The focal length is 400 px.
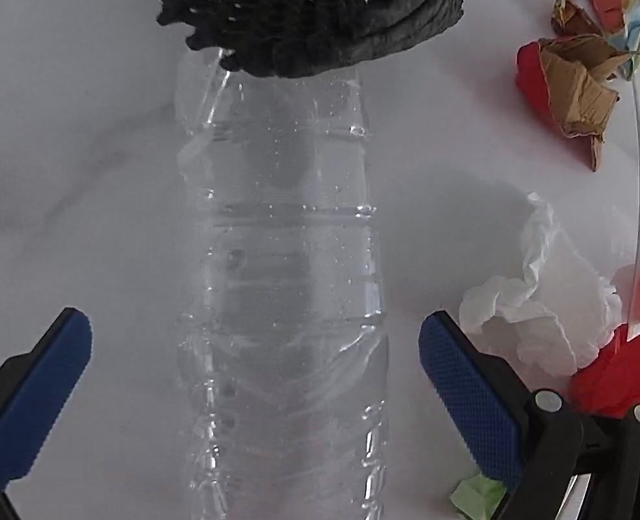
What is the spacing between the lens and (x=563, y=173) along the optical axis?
18.9 centimetres

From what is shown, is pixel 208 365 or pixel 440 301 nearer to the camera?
pixel 208 365

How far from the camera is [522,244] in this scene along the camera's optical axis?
177 millimetres

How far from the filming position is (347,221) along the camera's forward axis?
0.527 ft

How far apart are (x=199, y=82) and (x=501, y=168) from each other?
0.146 meters

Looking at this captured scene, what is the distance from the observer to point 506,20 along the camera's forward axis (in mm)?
193

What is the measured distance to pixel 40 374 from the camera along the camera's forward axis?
0.076 m

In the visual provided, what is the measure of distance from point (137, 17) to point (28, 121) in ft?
0.235

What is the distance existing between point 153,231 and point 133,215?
1.1 centimetres

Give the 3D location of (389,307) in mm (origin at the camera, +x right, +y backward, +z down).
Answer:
(29, -161, 20)

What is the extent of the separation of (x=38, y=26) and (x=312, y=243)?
0.568 ft

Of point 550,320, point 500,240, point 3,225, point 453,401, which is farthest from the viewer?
point 500,240

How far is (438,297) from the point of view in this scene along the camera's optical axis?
0.166 meters

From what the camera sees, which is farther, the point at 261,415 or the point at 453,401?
the point at 261,415

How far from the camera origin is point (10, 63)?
0.441 feet

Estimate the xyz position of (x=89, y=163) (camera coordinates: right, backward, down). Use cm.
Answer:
(-9.3, -14.1, -3.8)

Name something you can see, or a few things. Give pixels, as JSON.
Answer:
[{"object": "clear crushed plastic bottle", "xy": [281, 338]}]

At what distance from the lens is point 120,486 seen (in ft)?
0.437
